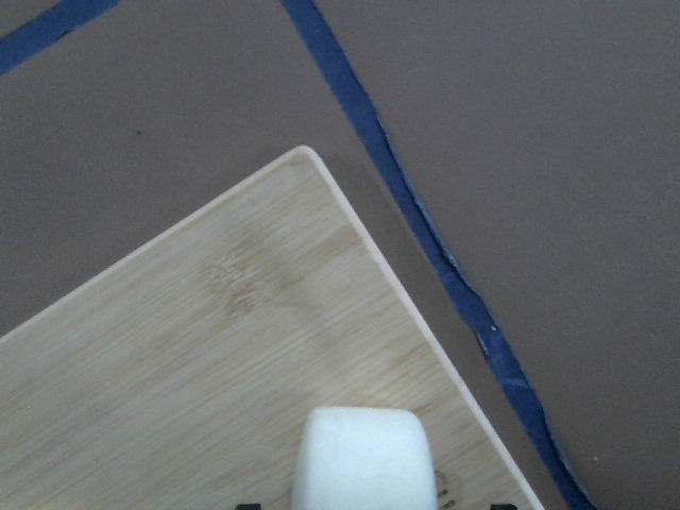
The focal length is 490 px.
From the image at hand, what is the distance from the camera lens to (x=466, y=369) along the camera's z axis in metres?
0.170

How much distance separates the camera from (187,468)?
15.4cm

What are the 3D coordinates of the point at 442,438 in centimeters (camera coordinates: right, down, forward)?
(3.2, 5.7, 15.7)

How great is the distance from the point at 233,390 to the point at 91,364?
0.143 ft

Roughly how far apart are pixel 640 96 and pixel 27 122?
20.3 centimetres

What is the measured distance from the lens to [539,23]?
0.163 metres

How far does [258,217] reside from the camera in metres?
0.149

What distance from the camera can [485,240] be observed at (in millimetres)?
167

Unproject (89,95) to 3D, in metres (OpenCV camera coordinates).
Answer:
(-0.081, -0.053, 0.160)

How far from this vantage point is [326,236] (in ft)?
0.492

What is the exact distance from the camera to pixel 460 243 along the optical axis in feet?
0.548

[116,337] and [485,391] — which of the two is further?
[485,391]

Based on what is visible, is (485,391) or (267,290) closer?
(267,290)

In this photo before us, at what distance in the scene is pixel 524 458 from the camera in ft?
0.569

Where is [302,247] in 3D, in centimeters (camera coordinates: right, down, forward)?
(-1.2, -0.3, 15.0)

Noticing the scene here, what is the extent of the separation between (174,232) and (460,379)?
100 millimetres

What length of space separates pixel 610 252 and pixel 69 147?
7.25 inches

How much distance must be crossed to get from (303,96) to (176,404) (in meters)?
0.106

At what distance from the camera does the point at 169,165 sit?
0.162 meters

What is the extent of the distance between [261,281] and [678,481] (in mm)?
165
